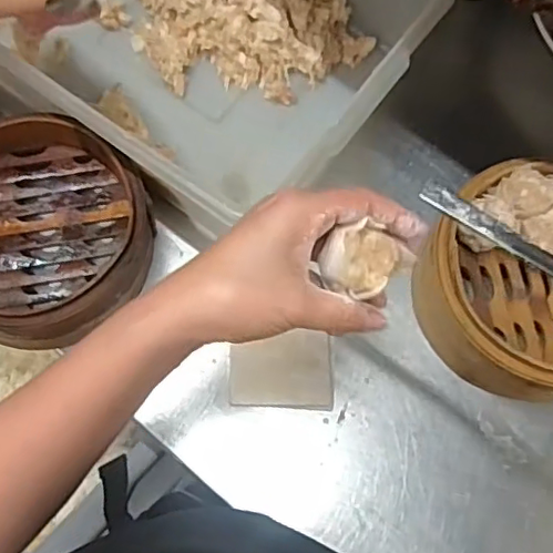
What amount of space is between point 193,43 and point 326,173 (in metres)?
0.161

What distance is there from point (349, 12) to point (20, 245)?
34.1 cm

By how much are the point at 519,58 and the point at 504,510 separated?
40.6cm

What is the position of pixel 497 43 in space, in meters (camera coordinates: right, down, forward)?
(0.204, -0.218, 0.629)

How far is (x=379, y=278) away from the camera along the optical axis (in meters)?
0.329

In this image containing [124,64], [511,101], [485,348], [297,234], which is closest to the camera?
[297,234]

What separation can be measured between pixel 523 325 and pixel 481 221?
0.228 m

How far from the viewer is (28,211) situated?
0.474 metres

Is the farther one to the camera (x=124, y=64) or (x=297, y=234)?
(x=124, y=64)

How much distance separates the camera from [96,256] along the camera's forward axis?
46.9cm

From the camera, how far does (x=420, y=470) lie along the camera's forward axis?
0.469m

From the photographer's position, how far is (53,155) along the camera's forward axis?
19.19 inches

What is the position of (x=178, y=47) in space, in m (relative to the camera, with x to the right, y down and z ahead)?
(-0.085, -0.196, 0.547)

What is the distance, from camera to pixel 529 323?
47.1 cm

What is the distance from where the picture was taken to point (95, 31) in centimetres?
56.2

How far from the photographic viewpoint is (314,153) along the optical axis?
17.35 inches

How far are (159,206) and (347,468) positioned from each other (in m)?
0.245

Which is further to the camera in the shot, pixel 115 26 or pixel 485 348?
pixel 115 26

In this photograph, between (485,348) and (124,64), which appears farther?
(124,64)

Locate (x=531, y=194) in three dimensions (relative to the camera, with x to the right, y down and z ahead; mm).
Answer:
(176, -57, 471)

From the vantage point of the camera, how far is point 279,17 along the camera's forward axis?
0.541m

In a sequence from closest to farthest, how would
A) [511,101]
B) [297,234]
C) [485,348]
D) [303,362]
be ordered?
[297,234]
[485,348]
[303,362]
[511,101]

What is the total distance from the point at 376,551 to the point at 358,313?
21.1 centimetres
